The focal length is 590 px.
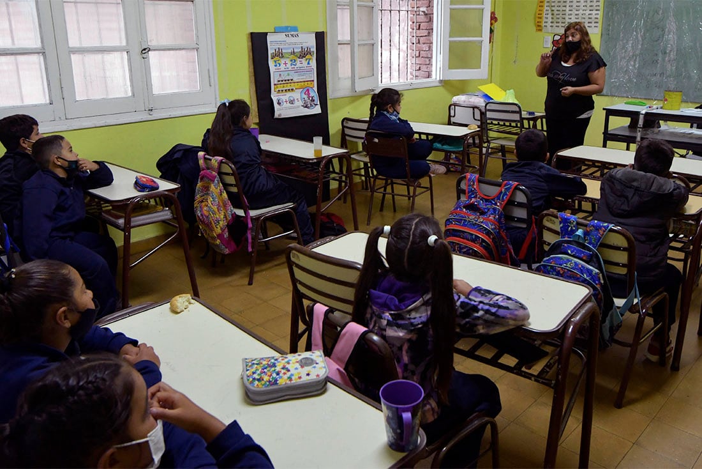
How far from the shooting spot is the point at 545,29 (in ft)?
21.9

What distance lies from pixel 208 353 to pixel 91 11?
2.94 m

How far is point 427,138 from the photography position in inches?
215

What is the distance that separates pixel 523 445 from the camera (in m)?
2.09

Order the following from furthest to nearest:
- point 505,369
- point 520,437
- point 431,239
point 520,437, point 505,369, point 431,239

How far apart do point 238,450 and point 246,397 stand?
0.27 metres

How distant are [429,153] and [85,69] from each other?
8.16ft

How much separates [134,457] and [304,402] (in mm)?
452

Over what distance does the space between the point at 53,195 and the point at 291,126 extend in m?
2.32

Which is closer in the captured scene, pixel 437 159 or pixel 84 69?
pixel 84 69

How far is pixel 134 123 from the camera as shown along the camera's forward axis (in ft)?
12.5

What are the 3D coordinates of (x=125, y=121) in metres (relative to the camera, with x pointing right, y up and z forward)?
(-1.45, 0.73, 3.76)

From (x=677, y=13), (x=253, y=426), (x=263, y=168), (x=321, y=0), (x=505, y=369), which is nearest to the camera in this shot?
(x=253, y=426)

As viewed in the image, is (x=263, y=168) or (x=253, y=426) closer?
(x=253, y=426)

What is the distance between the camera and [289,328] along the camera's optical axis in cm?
297

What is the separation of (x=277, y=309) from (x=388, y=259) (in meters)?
1.78

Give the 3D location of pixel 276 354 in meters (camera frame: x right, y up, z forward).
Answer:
(-0.18, -0.29, 1.44)

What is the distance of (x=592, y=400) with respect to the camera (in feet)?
5.98

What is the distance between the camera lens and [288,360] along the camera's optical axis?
1.32 m

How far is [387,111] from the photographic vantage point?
4461mm

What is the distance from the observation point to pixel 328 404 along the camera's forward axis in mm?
1240

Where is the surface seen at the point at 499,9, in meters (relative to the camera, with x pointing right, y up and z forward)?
(1.74, 2.63, 6.88)

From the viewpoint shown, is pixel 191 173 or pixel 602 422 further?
pixel 191 173
